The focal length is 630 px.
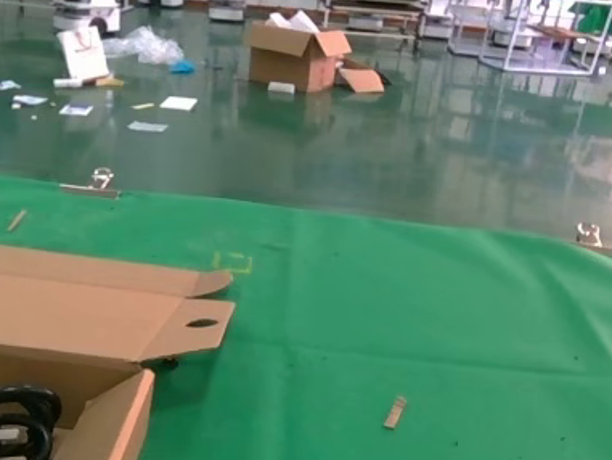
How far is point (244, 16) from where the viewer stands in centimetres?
543.8

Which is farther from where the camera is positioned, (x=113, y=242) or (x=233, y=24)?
(x=233, y=24)

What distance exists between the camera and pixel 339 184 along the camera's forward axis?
9.030 ft

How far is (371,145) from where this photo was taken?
3187 millimetres

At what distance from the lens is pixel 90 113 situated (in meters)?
3.177

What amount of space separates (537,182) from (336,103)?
1.278 meters

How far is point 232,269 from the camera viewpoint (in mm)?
606

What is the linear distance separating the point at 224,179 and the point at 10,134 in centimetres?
106.0

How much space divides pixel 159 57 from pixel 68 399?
409.9cm

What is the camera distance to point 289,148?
3.058m

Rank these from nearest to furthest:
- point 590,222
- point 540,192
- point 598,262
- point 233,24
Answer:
point 598,262
point 590,222
point 540,192
point 233,24

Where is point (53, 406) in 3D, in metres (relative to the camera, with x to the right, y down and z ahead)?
(-0.150, 0.105, 0.365)

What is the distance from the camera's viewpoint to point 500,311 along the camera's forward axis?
597 millimetres

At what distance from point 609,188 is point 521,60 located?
7.213 ft

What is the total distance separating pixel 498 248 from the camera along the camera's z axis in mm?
708

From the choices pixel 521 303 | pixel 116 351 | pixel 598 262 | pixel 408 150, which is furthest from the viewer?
pixel 408 150

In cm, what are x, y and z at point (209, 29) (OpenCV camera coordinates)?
(-79.9, -165.3, 511.4)

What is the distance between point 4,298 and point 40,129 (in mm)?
2683

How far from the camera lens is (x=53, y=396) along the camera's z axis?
1.192ft

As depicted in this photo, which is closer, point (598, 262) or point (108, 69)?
point (598, 262)

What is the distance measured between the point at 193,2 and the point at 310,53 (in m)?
2.195

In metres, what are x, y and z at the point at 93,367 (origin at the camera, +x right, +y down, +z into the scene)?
(-0.130, 0.084, 0.379)
